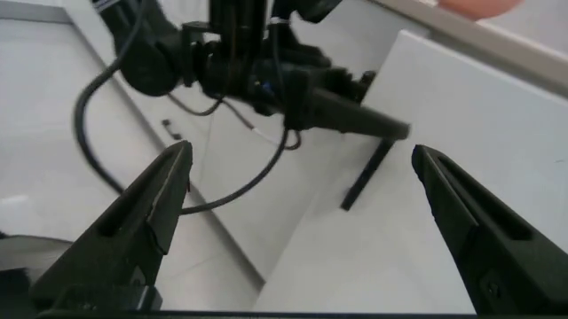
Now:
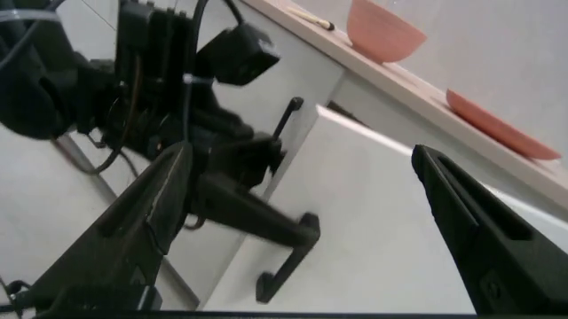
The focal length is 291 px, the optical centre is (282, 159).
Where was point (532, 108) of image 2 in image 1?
out of view
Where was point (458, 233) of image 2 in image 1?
on the gripper
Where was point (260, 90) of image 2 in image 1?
hidden
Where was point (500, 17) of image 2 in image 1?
out of view
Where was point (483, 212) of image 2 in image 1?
on the gripper
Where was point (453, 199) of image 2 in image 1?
on the gripper
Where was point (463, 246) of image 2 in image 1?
on the gripper
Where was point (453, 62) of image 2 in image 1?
out of view
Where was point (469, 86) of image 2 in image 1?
out of view
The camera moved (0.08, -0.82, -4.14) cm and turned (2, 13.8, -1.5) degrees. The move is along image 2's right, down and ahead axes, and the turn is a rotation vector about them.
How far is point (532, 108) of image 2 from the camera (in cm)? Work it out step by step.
Same point in image 1: out of view, so can't triangulate
Estimated depth: about 73.5 cm
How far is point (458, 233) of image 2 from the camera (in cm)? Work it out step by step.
Same point in image 1: it moves with the camera, so can't triangulate
Estimated depth: about 9.1 cm
